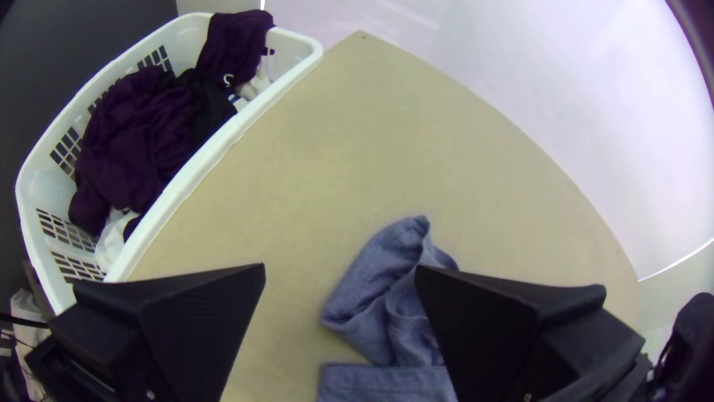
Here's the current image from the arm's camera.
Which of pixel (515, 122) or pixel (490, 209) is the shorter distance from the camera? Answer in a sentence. I'd say pixel (490, 209).
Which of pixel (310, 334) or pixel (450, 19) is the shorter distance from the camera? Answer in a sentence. I'd say pixel (310, 334).
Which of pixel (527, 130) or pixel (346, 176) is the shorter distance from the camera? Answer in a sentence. I'd say pixel (346, 176).
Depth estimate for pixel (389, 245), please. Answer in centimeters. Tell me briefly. 24.8 centimetres.
